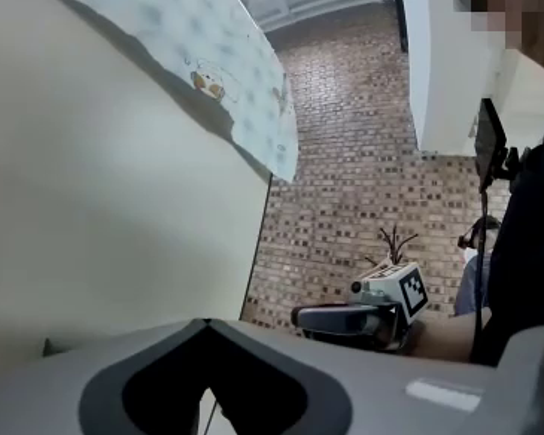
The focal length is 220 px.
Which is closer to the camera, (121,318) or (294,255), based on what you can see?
(121,318)

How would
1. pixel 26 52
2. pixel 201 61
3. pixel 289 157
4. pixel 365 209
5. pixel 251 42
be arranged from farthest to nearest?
pixel 365 209 → pixel 289 157 → pixel 251 42 → pixel 201 61 → pixel 26 52

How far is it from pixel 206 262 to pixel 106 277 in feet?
0.577

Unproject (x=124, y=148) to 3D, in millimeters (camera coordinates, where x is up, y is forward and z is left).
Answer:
(83, 217, 169)

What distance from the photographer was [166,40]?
0.757 ft

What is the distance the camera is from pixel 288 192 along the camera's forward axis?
229.2 centimetres

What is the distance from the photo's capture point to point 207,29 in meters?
0.305

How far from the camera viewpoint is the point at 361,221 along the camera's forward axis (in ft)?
6.409

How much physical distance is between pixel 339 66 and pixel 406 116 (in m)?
1.109

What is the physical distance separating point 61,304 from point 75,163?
6.04 inches

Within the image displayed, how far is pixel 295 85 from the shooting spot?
2709 mm

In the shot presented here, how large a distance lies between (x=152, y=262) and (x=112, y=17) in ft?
1.056

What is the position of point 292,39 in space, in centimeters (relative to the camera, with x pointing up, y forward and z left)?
(277.8, 305.0, -48.2)

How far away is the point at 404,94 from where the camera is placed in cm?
209.6

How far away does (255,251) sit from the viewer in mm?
516

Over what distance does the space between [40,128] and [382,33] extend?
3656mm

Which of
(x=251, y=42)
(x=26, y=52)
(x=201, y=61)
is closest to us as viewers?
(x=26, y=52)

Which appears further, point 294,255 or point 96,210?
point 294,255

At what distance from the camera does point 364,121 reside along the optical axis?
2198mm

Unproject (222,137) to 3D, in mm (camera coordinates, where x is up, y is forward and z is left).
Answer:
(146, 387, 85)

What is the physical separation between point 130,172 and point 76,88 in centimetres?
11.5

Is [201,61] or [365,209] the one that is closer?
[201,61]

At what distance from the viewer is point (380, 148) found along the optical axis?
6.767ft
